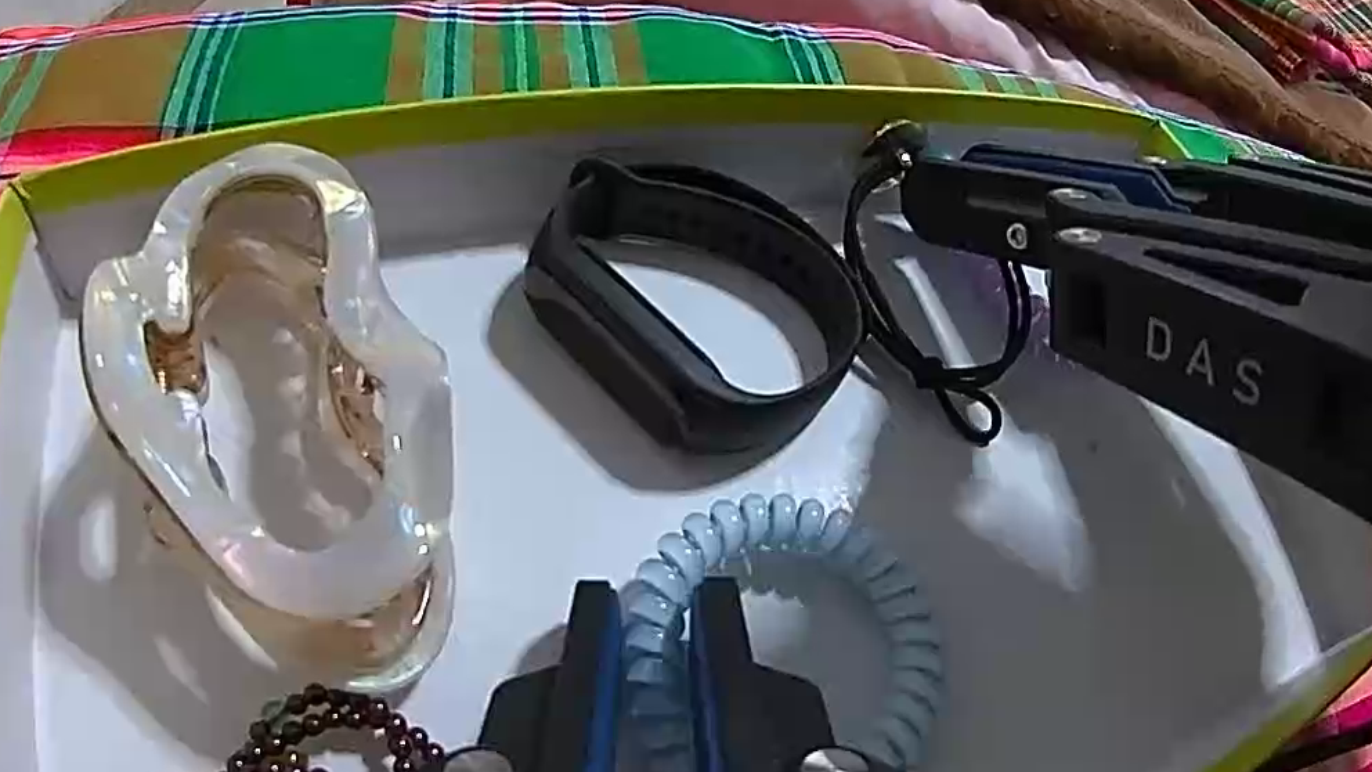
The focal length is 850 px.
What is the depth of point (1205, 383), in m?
0.09
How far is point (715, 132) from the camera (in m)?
0.17
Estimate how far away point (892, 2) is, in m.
0.34
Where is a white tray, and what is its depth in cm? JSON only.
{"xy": [1150, 605], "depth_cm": 15.1}
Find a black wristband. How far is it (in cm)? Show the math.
Position in the image: (596, 317)
Endpoints: (563, 195), (821, 404)
Size in the image = √((821 - 563)² + (404 - 195)²) = 332 px
Physical size ≈ 6.3 cm
Distance from the camera = focal length · physical size / size in the image = 850 · 6.3 / 332 = 16.1 cm
